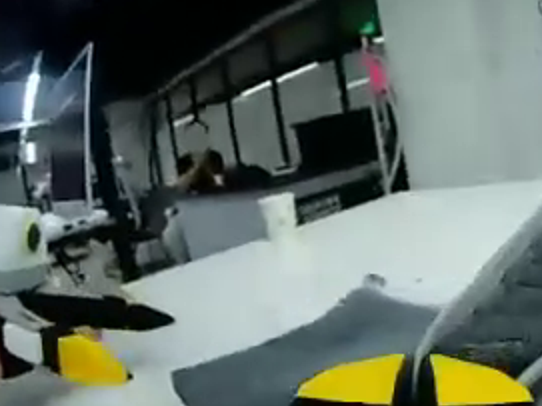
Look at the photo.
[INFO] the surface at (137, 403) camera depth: 0.31 m
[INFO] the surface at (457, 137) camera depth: 2.46 m
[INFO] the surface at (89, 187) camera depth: 0.58 m
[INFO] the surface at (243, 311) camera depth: 0.49 m
